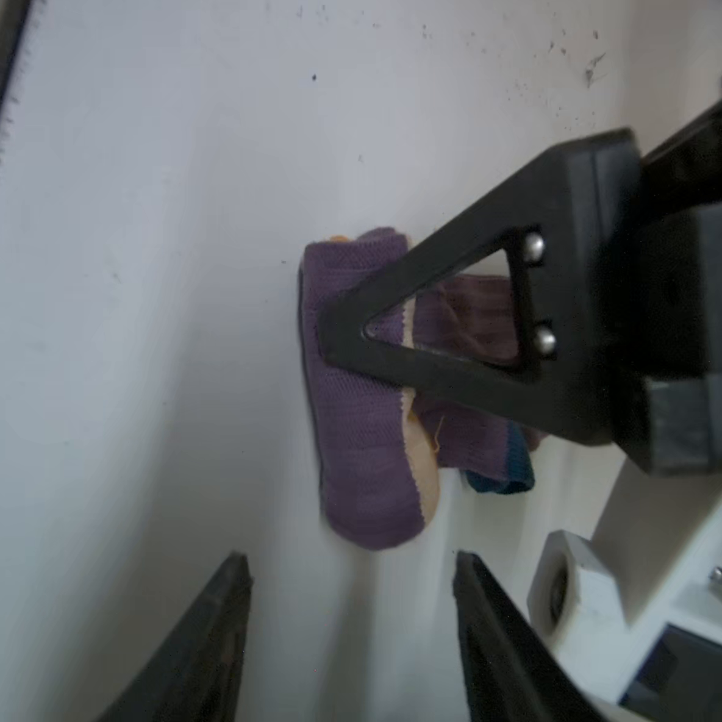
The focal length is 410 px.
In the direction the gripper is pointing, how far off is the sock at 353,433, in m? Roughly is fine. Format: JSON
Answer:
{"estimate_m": 0.04}
